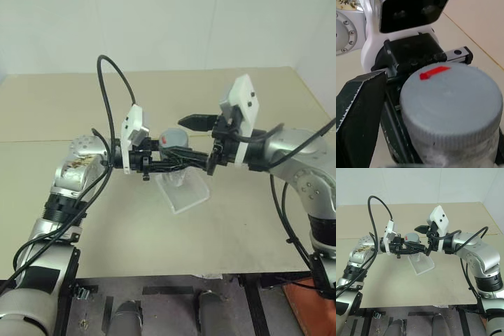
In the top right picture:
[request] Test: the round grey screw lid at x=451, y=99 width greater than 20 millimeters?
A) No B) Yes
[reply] B) Yes
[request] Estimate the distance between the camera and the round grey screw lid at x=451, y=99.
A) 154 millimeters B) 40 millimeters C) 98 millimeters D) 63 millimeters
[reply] C) 98 millimeters
